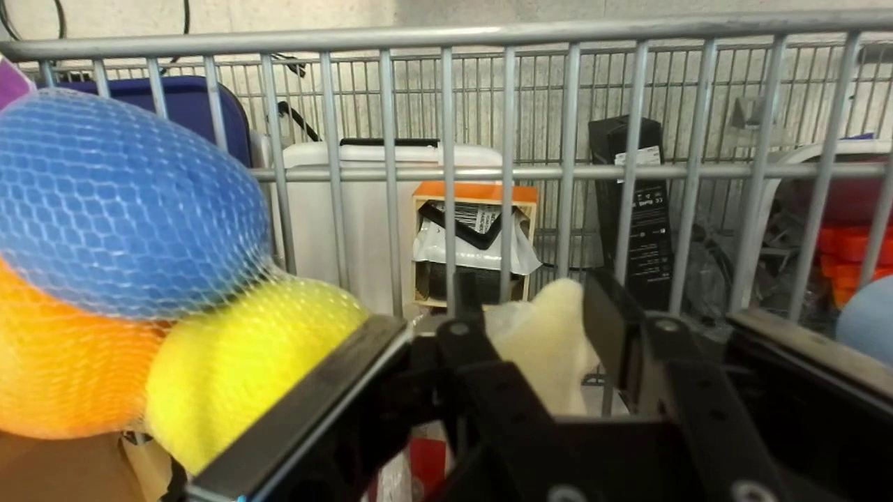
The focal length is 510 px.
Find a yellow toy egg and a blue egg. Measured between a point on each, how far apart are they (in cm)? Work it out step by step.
Yellow toy egg: pixel (240, 351), depth ≈ 14.9 cm
Blue egg: pixel (134, 218), depth ≈ 13.2 cm
Offset in the image plane ≈ 4.3 cm
Depth offset = 14.9 - 13.2 = 1.7 cm
Straight-line distance = √(offset in the image plane² + depth offset²) = √(4.3² + 1.7²) = 4.6 cm
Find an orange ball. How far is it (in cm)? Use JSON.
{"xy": [75, 354], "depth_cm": 14.9}
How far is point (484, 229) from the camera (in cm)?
54.6
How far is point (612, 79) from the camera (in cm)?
79.1
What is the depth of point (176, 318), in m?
0.150
